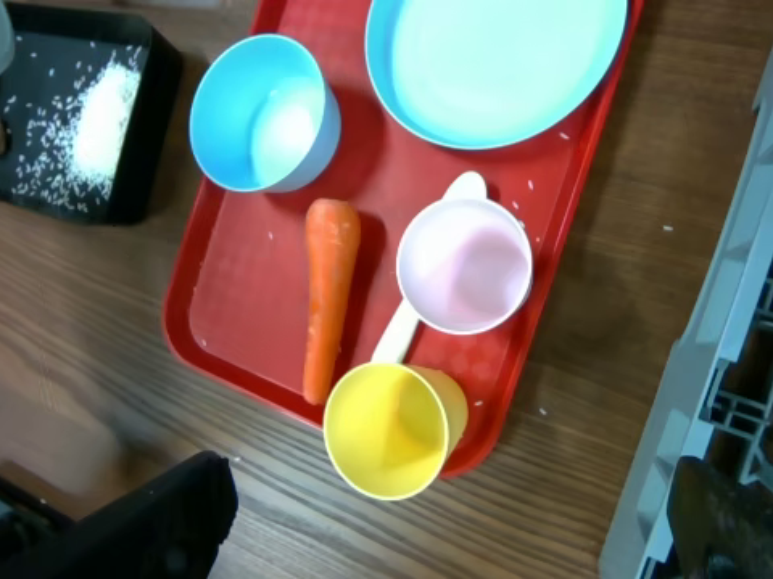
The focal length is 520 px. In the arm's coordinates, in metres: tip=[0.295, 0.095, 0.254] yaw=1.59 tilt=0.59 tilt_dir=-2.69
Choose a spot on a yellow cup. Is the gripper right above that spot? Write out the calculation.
Yellow cup: pixel (395, 417)
Spot straight below the gripper: (554, 378)
Error right in the picture ≈ -0.105 m
Error up in the picture ≈ -0.028 m
Picture right, in the arm's axes = (cos(yaw), sin(yaw)) = (cos(1.59), sin(1.59)) = (-0.019, 1.000)
Picture up, in the arm's axes = (-sin(yaw), cos(yaw)) = (-1.000, -0.019)
Move = error right * picture right + error up * picture up = -0.105 * (-0.019, 1.000) + (-0.028) * (-1.000, -0.019) = (0.030, -0.104) m
Goal = tip + move = (0.295, 0.095) + (0.030, -0.104) = (0.325, -0.009) m
Length of the move = sqrt(0.030^2 + (-0.104)^2) = 0.108 m
Lined up (within 0.02 m)? 0.108 >= 0.02, so no
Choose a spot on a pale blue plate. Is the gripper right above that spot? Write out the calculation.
Pale blue plate: pixel (485, 65)
Spot straight below the gripper: (554, 378)
Error right in the picture ≈ -0.046 m
Error up in the picture ≈ 0.222 m
Picture right, in the arm's axes = (cos(yaw), sin(yaw)) = (cos(1.59), sin(1.59)) = (-0.019, 1.000)
Picture up, in the arm's axes = (-sin(yaw), cos(yaw)) = (-1.000, -0.019)
Move = error right * picture right + error up * picture up = -0.046 * (-0.019, 1.000) + 0.222 * (-1.000, -0.019) = (-0.221, -0.050) m
Goal = tip + move = (0.295, 0.095) + (-0.221, -0.050) = (0.074, 0.045) m
Length of the move = sqrt((-0.221)^2 + (-0.050)^2) = 0.227 m
Lined up (within 0.02 m)? 0.227 >= 0.02, so no
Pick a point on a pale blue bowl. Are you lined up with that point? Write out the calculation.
Pale blue bowl: pixel (263, 111)
Spot straight below the gripper: (554, 378)
Error right in the picture ≈ -0.234 m
Error up in the picture ≈ 0.212 m
Picture right, in the arm's axes = (cos(yaw), sin(yaw)) = (cos(1.59), sin(1.59)) = (-0.019, 1.000)
Picture up, in the arm's axes = (-sin(yaw), cos(yaw)) = (-1.000, -0.019)
Move = error right * picture right + error up * picture up = -0.234 * (-0.019, 1.000) + 0.212 * (-1.000, -0.019) = (-0.208, -0.238) m
Goal = tip + move = (0.295, 0.095) + (-0.208, -0.238) = (0.087, -0.143) m
Length of the move = sqrt((-0.208)^2 + (-0.238)^2) = 0.316 m
Lined up (within 0.02 m)? 0.316 >= 0.02, so no
